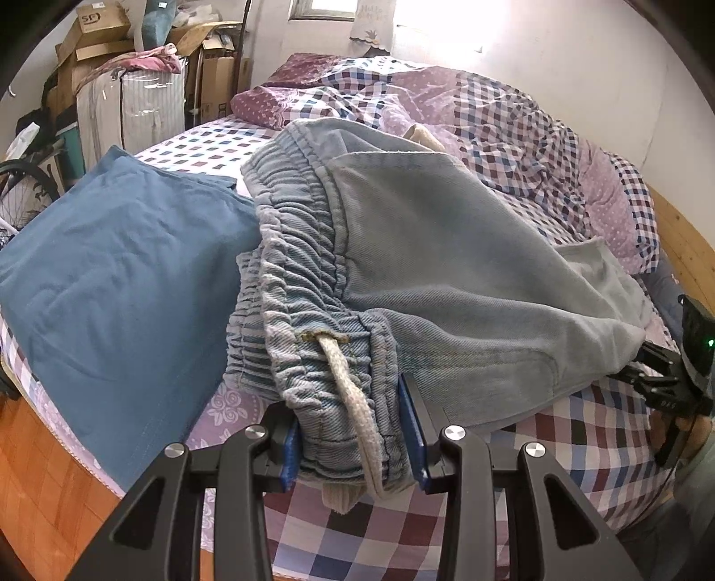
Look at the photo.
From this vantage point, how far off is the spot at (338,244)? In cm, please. The depth is 13cm.
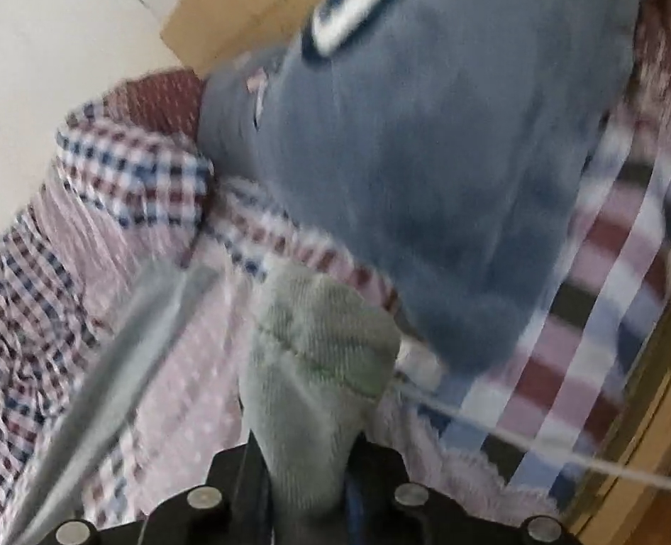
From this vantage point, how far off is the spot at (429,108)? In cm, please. The depth is 22cm.
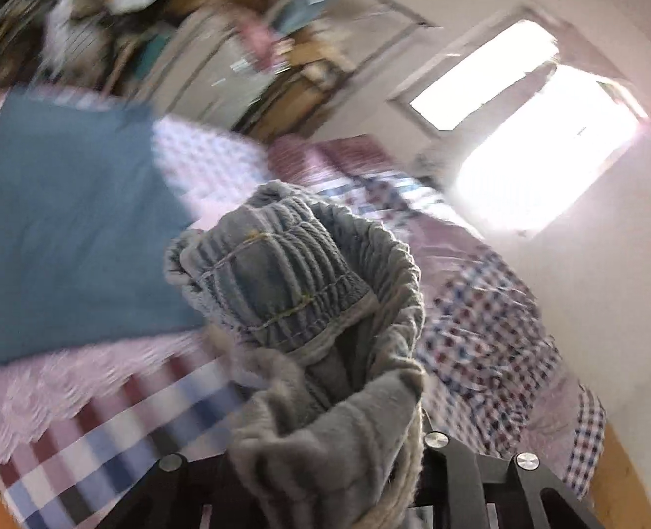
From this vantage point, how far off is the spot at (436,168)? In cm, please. The depth is 117cm.
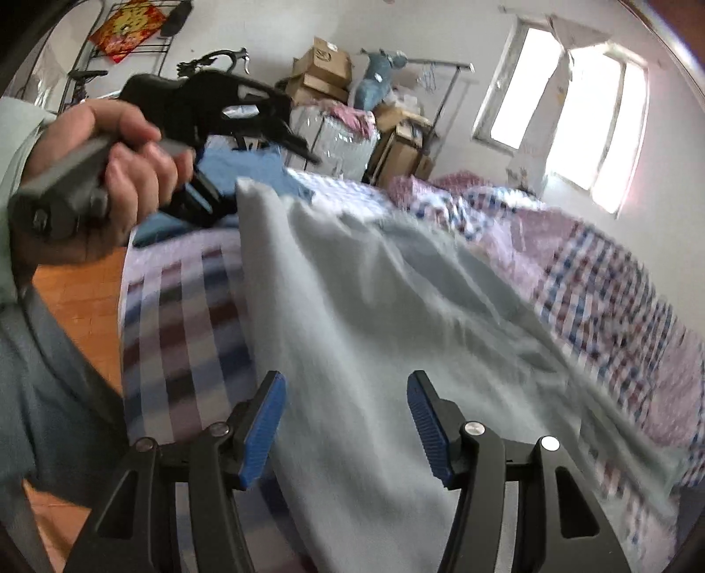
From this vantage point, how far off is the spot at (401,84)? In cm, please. The depth is 137cm.
